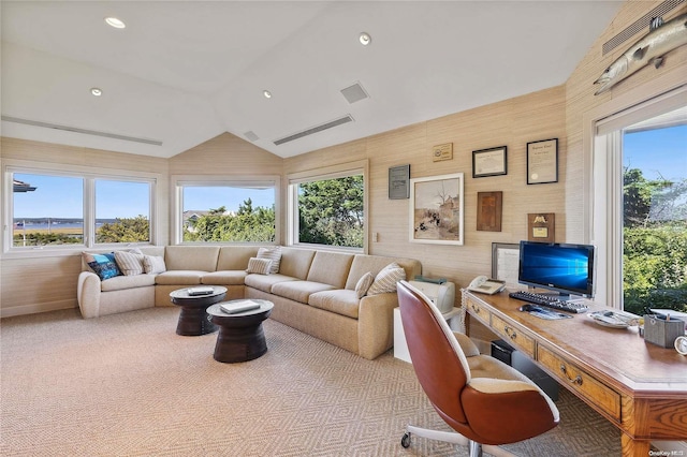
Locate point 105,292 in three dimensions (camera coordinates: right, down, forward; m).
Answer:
(-3.31, 0.89, 4.14)

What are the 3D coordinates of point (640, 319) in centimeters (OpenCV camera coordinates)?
(152, 47, 153)

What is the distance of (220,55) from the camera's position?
3.27m

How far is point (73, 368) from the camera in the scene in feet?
8.67

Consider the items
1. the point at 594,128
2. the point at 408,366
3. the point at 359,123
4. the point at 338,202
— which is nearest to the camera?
the point at 594,128

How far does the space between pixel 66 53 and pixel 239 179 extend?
2.74 m

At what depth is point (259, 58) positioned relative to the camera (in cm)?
336

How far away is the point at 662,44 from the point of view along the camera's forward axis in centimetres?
150

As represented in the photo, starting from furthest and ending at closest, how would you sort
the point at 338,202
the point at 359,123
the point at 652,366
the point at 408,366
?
the point at 338,202 → the point at 359,123 → the point at 408,366 → the point at 652,366

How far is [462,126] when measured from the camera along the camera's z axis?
3.16 meters

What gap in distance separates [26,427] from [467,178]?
13.0 feet

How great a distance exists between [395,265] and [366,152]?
1685 mm

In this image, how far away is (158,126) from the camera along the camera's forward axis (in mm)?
4598

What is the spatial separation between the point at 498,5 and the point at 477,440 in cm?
265

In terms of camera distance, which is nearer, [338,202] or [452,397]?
[452,397]

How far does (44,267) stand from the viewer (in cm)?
436

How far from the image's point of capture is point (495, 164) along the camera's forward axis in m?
2.91

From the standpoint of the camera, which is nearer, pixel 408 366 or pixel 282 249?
pixel 408 366

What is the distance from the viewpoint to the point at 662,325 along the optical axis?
4.10 feet

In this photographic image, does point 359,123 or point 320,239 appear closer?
point 359,123

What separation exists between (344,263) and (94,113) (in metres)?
3.95

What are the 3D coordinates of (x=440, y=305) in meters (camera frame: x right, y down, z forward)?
(0.95, 0.75, 2.92)

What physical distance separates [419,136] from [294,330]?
2787 mm
